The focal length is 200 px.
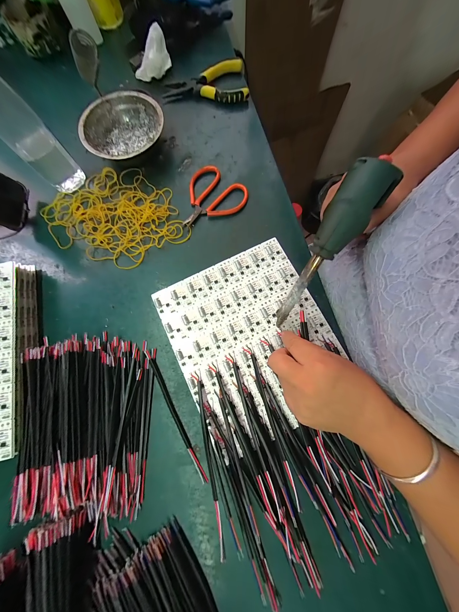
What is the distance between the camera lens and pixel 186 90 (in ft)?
1.129

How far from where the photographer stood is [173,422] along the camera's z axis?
246mm

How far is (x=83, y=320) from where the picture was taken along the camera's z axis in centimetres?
27.8

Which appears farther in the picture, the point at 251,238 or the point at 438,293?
the point at 251,238

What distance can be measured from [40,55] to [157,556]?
0.794 meters

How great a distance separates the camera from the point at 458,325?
0.455 ft

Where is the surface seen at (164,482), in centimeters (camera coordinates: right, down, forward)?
(-7.6, 20.7, 23.1)

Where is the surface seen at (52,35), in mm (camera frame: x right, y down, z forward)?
(-320, -489, 354)

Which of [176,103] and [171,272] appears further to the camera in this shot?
[176,103]

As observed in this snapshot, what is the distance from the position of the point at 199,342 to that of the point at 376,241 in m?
0.230

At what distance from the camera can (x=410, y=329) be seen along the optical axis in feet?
0.531

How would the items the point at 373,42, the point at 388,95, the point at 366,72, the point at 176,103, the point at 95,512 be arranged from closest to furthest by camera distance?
the point at 95,512, the point at 176,103, the point at 373,42, the point at 366,72, the point at 388,95

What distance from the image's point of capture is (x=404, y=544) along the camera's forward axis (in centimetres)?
21.1

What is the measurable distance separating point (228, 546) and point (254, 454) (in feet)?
0.305

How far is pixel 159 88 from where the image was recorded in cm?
35.1

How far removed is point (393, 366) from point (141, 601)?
33.6 cm

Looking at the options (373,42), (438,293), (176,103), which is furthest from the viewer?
(373,42)

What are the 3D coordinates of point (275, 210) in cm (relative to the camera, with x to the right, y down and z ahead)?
(7.2, -15.0, 30.7)

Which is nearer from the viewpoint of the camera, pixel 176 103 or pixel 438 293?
pixel 438 293

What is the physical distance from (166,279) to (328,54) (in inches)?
29.16

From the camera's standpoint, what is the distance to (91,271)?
29.3cm

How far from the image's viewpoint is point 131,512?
8.73 inches

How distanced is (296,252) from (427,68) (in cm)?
91.7
